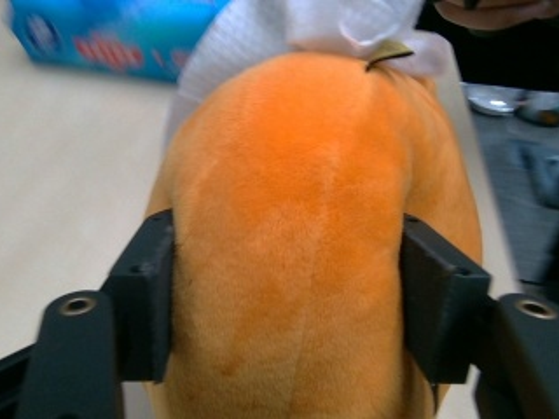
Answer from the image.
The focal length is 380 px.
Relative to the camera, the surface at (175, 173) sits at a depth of 9.5 cm.
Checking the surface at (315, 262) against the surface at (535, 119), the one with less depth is the surface at (315, 262).
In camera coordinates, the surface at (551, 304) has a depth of 7.1 cm.
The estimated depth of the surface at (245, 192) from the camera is 8.2 cm.
